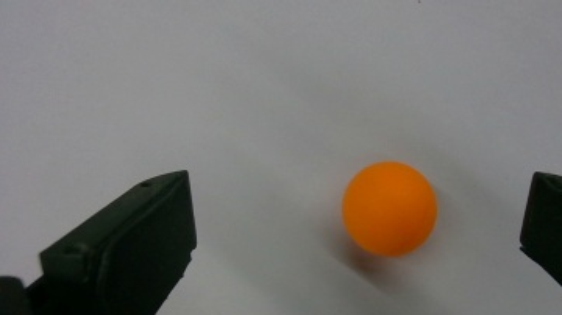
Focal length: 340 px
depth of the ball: 5 inches
